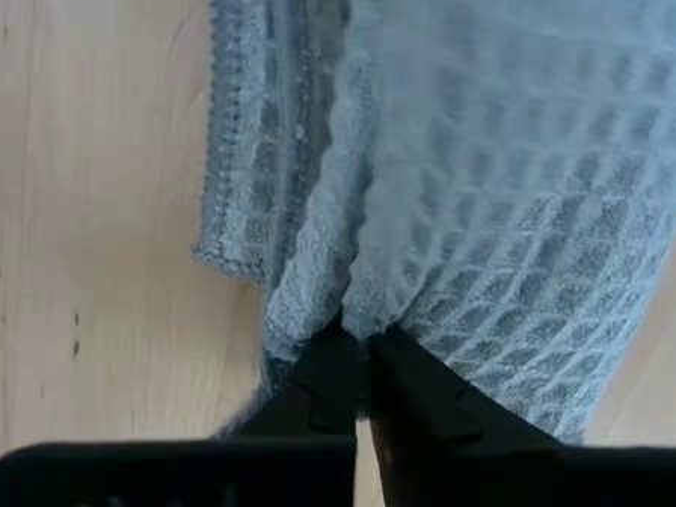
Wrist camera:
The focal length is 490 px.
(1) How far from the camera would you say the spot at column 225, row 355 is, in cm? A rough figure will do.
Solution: ~11 centimeters
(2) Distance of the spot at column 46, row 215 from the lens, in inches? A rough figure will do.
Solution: ~4 inches
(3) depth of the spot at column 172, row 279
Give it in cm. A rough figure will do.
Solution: ~11 centimeters
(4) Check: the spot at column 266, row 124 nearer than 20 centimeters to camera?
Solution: yes
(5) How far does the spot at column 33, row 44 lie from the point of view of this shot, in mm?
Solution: ~87 millimeters
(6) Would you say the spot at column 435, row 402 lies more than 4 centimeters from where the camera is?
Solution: yes
